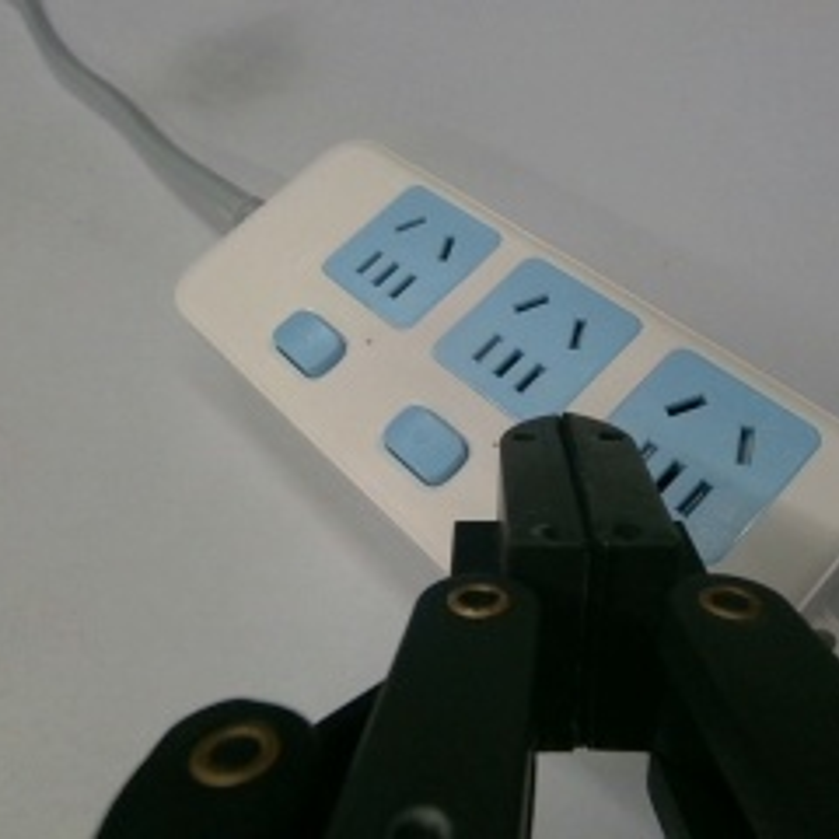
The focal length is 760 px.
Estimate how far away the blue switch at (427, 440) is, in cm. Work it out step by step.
True size ≈ 1.3 cm
Opposite edges: (402, 465), (447, 421)
Apparent size = √((447 − 402)² + (465 − 421)²) = 63 px
Depth = focal length × true size / apparent size = 760 × 1.3 / 63 = 15.7 cm
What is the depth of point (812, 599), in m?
0.128
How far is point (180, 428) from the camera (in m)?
0.210
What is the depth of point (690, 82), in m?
0.228
